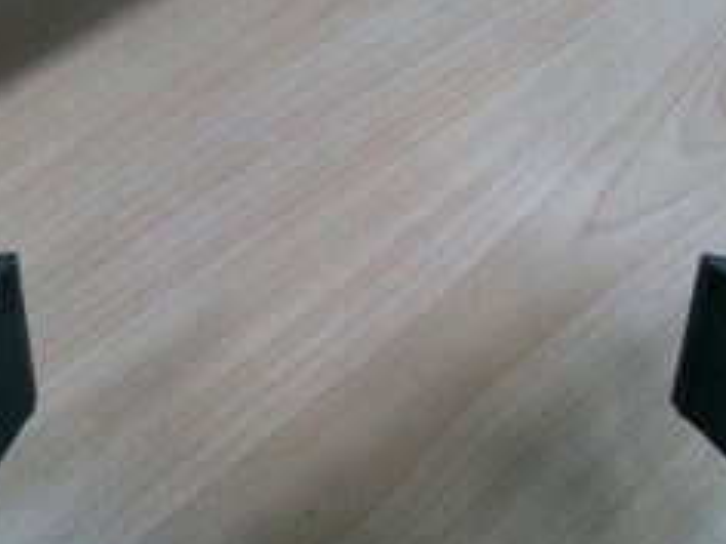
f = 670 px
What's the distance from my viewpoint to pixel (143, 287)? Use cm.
Approximately 13.6 centimetres.
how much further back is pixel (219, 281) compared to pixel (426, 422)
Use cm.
Approximately 2.1 centimetres.
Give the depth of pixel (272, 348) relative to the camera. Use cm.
Approximately 12.5 centimetres.
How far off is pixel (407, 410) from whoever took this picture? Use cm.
Approximately 11.6 centimetres.
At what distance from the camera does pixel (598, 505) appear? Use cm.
Approximately 10.5 centimetres.
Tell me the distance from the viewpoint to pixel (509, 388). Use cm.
Approximately 11.6 centimetres.
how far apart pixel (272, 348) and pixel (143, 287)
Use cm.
Approximately 3.3 centimetres.
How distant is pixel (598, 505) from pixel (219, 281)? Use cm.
Approximately 7.8 centimetres.
